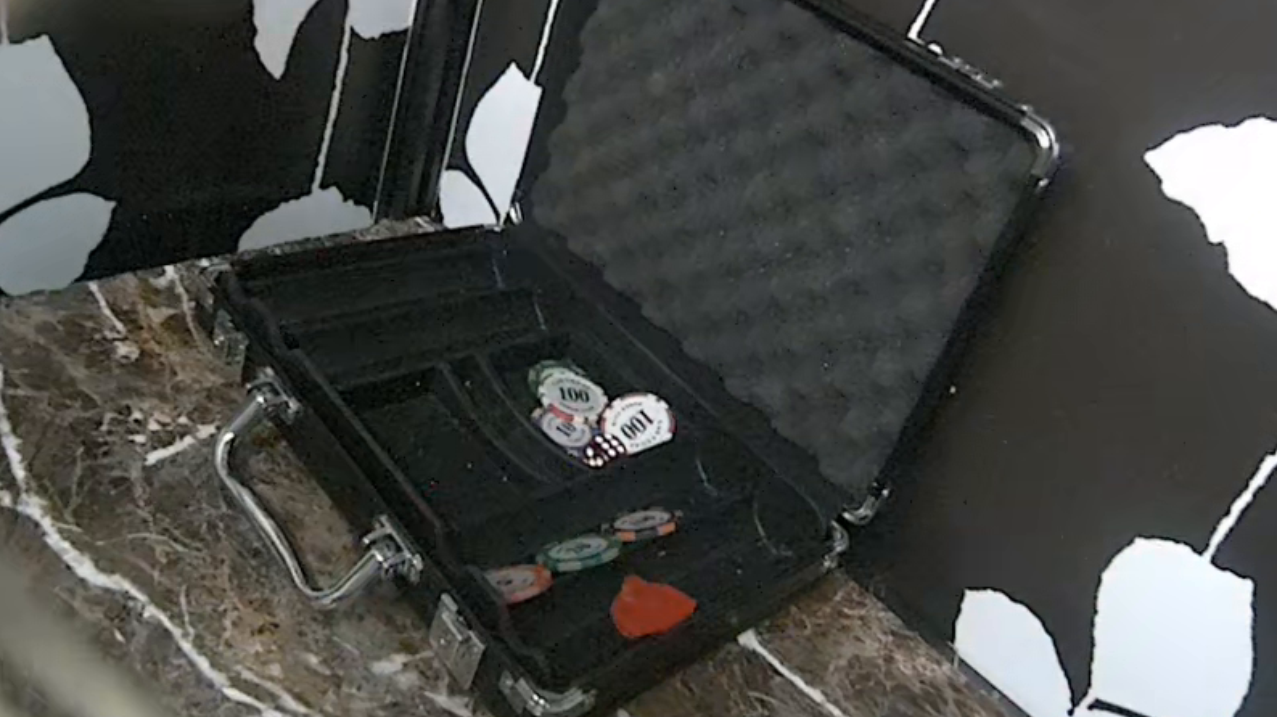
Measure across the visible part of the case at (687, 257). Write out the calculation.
Physical size ≈ 34.2 cm
Opposite edges: (355, 592), (903, 40)
Size in pixels = √((903 - 355)² + (592 - 40)²) = 778 px
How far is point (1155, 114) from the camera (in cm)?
48.4
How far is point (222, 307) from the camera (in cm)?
54.6
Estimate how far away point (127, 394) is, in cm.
49.6
